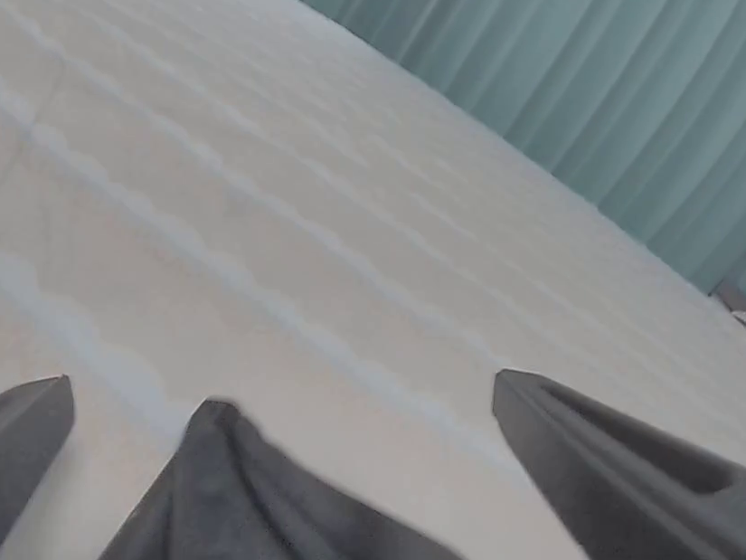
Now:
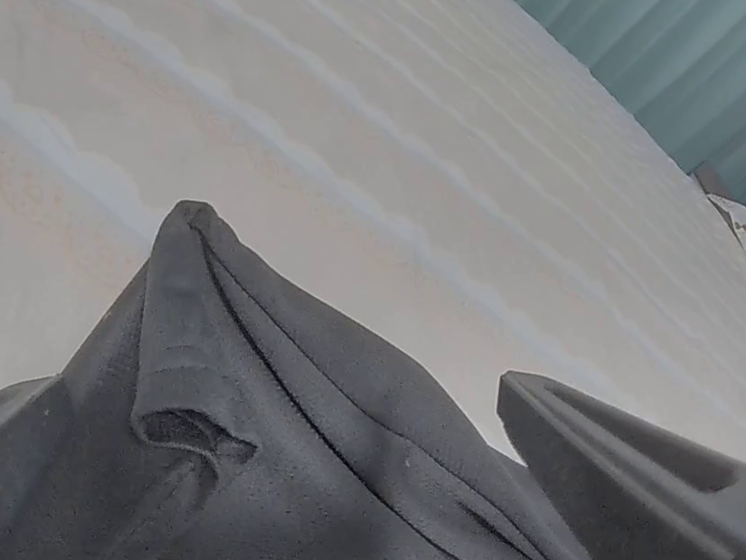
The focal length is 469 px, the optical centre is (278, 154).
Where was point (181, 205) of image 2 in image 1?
[207, 404]
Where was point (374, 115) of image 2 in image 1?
[391, 289]
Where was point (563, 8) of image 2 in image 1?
[567, 149]
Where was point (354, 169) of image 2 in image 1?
[374, 349]
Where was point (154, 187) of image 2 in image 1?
[177, 379]
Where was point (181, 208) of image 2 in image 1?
[207, 407]
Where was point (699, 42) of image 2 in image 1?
[702, 160]
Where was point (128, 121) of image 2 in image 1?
[151, 311]
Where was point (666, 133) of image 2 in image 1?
[683, 256]
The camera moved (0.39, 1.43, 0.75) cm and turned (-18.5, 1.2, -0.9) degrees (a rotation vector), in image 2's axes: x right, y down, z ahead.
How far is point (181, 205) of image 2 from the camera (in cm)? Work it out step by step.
In image 1: (207, 404)
Lens distortion: too large to triangulate
Estimated depth ≈ 15.9 cm
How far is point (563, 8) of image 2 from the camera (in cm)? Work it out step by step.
In image 1: (567, 149)
Lens distortion: too large to triangulate
Estimated depth ≈ 119.1 cm
